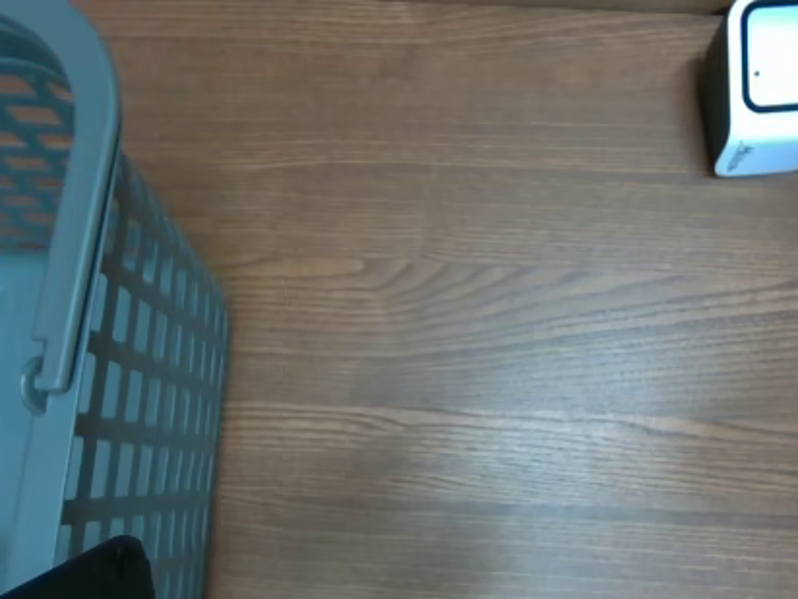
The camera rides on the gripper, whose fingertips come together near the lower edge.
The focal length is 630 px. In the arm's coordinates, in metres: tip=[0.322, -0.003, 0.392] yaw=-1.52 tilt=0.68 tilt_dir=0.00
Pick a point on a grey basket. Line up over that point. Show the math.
Grey basket: pixel (39, 313)
Where the gripper would land: (452, 509)
Error right in the picture ≈ -0.150 m
Error up in the picture ≈ 0.073 m
Picture right, in the arm's axes = (cos(yaw), sin(yaw)) = (cos(-1.52), sin(-1.52)) = (0.051, -0.999)
Picture up, in the arm's axes = (-sin(yaw), cos(yaw)) = (0.999, 0.051)
Move = error right · picture right + error up · picture up = -0.150 · (0.051, -0.999) + 0.073 · (0.999, 0.051) = (0.065, 0.154) m
Target = tip + move = (0.322, -0.003) + (0.065, 0.154) = (0.387, 0.151) m
Length of the move = √(0.065² + 0.154²) = 0.167 m
Lined up before moving (within 0.02 m)? 0.167 ≥ 0.02, so no
